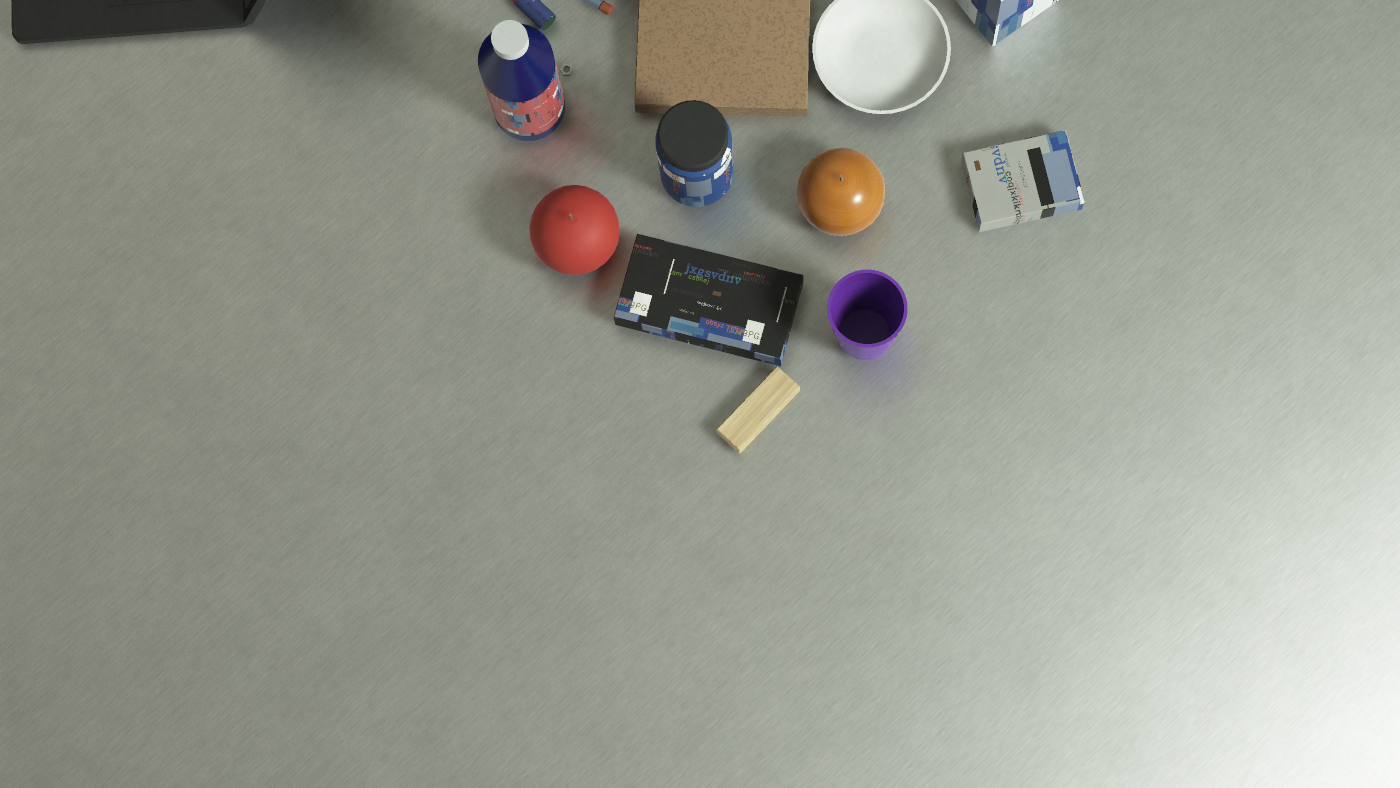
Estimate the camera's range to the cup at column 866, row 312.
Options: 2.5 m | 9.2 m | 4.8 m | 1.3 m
2.5 m
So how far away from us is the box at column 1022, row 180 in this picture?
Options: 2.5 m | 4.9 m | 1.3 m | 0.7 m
2.5 m
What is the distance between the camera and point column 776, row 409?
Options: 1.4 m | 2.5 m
2.5 m
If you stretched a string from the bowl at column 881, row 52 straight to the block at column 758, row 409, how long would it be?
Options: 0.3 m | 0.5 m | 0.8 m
0.3 m
